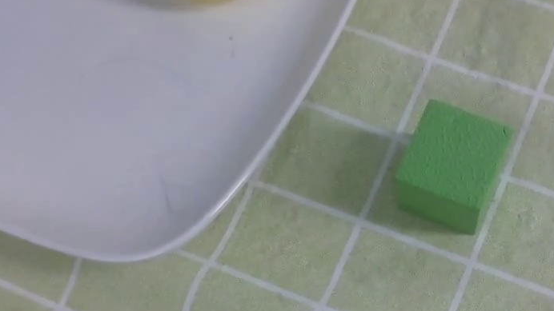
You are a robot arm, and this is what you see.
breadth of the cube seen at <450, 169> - 3 cm.
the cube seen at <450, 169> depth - 26 cm.
